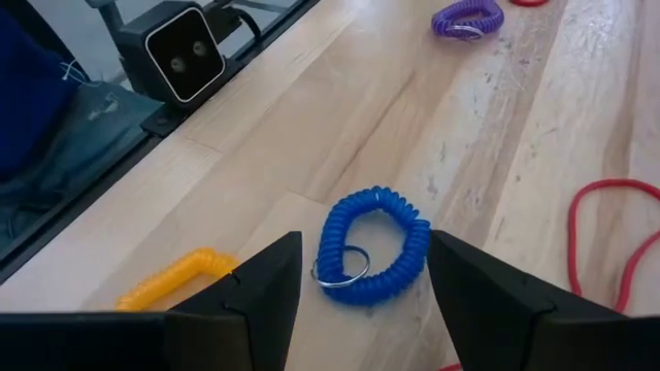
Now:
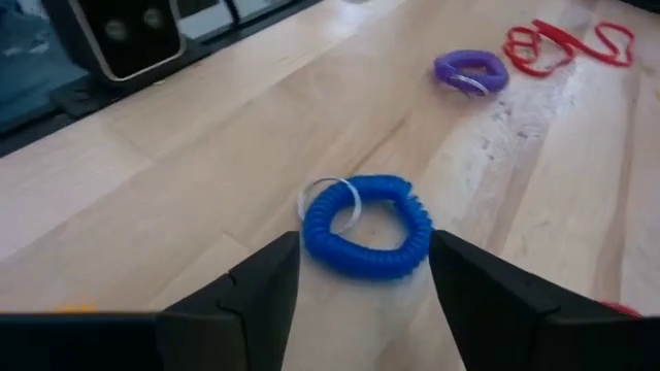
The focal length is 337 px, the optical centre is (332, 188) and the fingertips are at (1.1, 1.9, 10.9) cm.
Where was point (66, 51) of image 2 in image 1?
[146, 91]
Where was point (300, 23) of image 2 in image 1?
[308, 22]
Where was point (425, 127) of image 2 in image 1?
[432, 76]
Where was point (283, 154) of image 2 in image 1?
[317, 126]
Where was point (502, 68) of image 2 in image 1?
[496, 8]
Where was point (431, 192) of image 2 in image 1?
[446, 128]
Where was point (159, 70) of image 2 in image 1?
[210, 88]
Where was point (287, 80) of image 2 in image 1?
[307, 71]
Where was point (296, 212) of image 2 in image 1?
[337, 164]
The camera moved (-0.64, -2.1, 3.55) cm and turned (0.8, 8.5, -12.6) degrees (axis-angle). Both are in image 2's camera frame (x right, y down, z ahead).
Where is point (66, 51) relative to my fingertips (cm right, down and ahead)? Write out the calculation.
Match in image 1: (146, 91)
Lens distortion: small
With the camera's turn undone = (146, 91) rotated by (-0.8, -8.5, 12.6) degrees = (105, 40)
Shift in x = 105 - 66 = 39 px
Pixels from centre = 105 - 332 = -227 px
Depth = (focal length * move right - pixels from centre * move ahead) / shift = (337 * (-0.64) - (-227) * 3.55) / 39 = (-215.68 - (-805.85)) / 39 = 590.17 / 39 = 15.1 cm
Right of the camera ≈ -12.1 cm
Down from the camera ≈ -6.3 cm
From the fingertips = (right, down, depth) - fingertips = (-12.1, -6.3, 15.1) - (1.1, 1.9, 10.9) = (-13.2, -8.2, 4.2) cm
Is that point where the fingertips would close? no
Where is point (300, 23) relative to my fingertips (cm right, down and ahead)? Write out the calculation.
Match in image 1: (308, 22)
Lens distortion: small
With the camera's turn undone = (308, 22) rotated by (-0.8, -8.5, 12.6) degrees = (295, 19)
Shift in x = 295 - 300 = -5 px, too small to triangulate
Depth ≈ 23.2 cm
Right of the camera = (x - centre x) * depth / focal length = (300 - 332) * 23.2 / 337 = -2.2 cm
Down from the camera = (y - centre y) * depth / focal length = (23 - 188) * 23.2 / 337 = -11.4 cm
From the fingertips = (right, down, depth) - fingertips = (-2.2, -11.4, 23.2) - (1.1, 1.9, 10.9) = (-3.3, -13.3, 12.3) cm
Is that point where the fingertips would close? no
